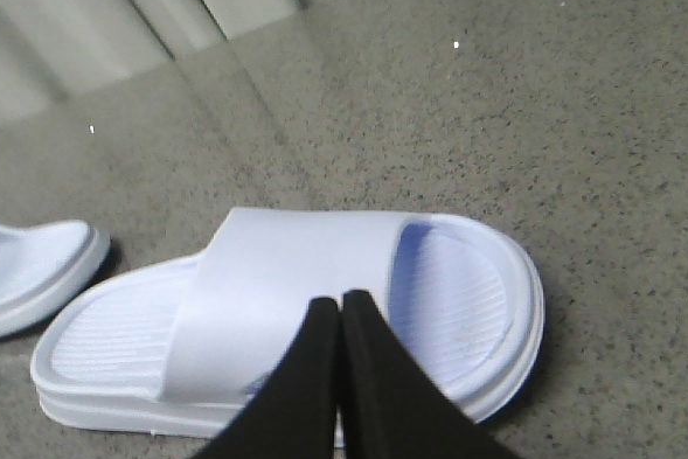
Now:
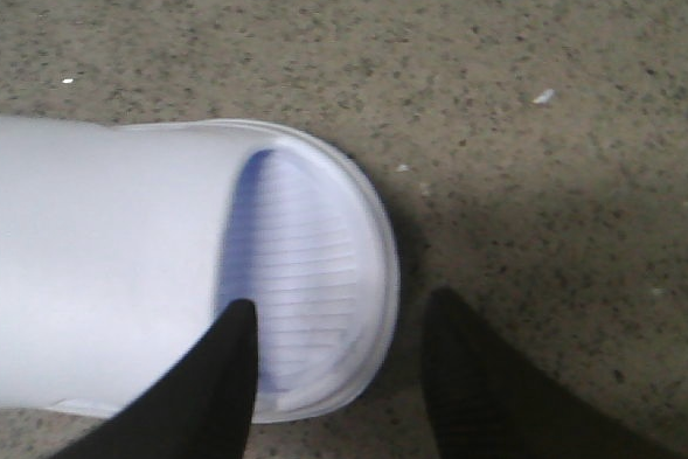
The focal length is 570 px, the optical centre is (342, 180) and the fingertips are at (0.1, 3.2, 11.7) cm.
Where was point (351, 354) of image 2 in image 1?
[502, 344]
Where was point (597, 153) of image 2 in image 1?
out of view
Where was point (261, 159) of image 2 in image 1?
[420, 237]
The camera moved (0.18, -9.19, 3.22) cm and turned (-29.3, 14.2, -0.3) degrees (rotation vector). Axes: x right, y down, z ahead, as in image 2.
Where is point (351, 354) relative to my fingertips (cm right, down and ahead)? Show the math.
Same point in image 1: (502, 344)
Lens distortion: small
Corrected for the turn = (502, 344) rotated by (29.3, -14.2, 0.3) degrees = (353, 44)
Disparity in y = 44 - 354 = -310 px
Pixels from centre = 44 - 180 = -136 px
Depth = (focal length * move down - pixels from centre * move ahead) / disparity = (570 * (-9.19) - (-136) * 3.22) / (-310) = (-5238.3 - (-437.92)) / (-310) = -4800.38 / (-310) = 15.5 cm
Right of the camera = (x - centre x) * depth / focal length = (351 - 342) * 15.5 / 570 = 0.2 cm
Down from the camera = (y - centre y) * depth / focal length = (354 - 180) * 15.5 / 570 = 4.7 cm
Offset = (right, down, depth) - fingertips = (0.2, 4.7, 15.5) - (0.1, 3.2, 11.7) = (0.1, 1.5, 3.8) cm
Between the fingers? no
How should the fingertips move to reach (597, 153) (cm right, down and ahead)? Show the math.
Same point in image 1: out of view, so can't triangulate
Estimated depth ~ 19.1 cm
Right of the camera = (x - centre x) * depth / focal length = (597 - 342) * 19.1 / 570 = 8.5 cm
Down from the camera = (y - centre y) * depth / focal length = (153 - 180) * 19.1 / 570 = -0.9 cm
Offset = (right, down, depth) - fingertips = (8.5, -0.9, 19.1) - (0.1, 3.2, 11.7) = (8.4, -4.1, 7.4) cm
Between the fingers? no
